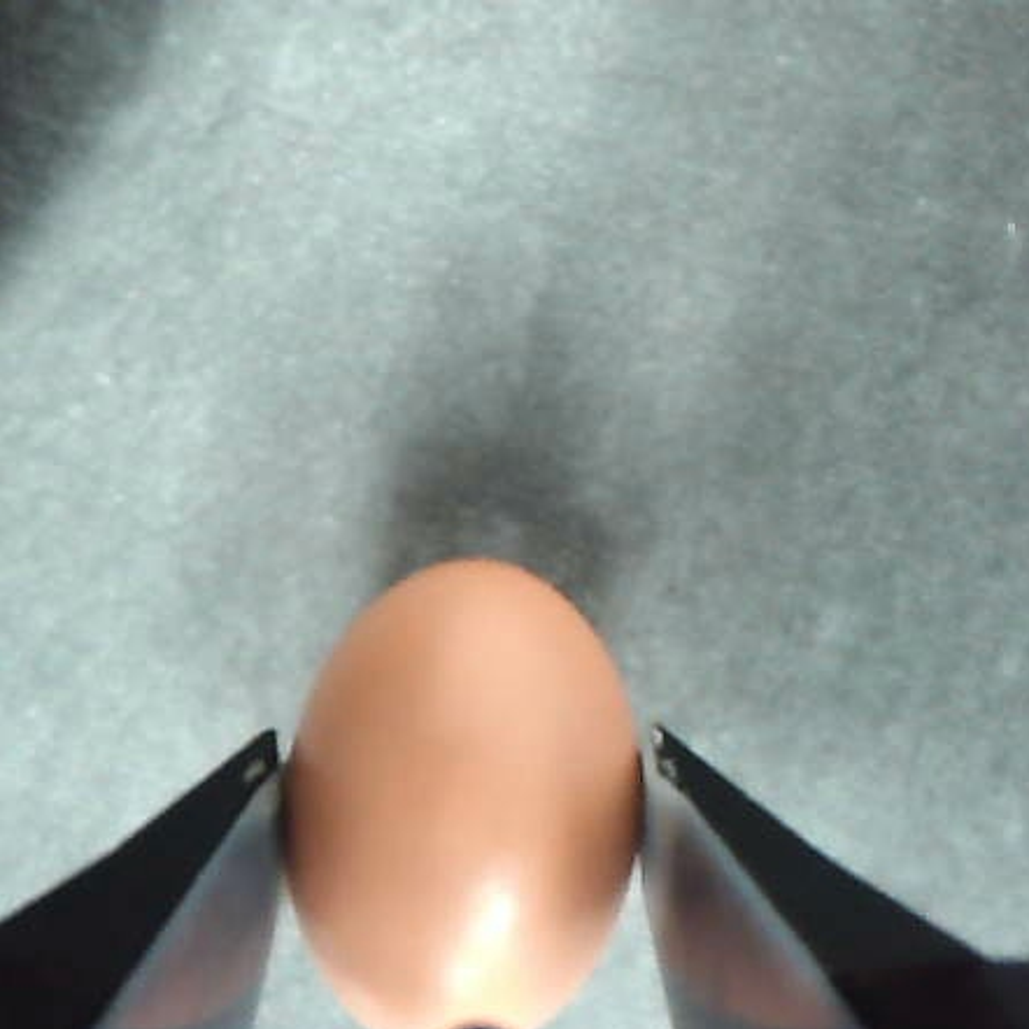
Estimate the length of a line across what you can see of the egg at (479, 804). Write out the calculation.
True span ≈ 4.0 cm
Endpoints: (285, 804), (641, 804)
Apparent span = 641 - 285 = 356 px
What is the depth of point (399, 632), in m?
0.117
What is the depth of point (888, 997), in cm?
7.2
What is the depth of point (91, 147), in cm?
14.4
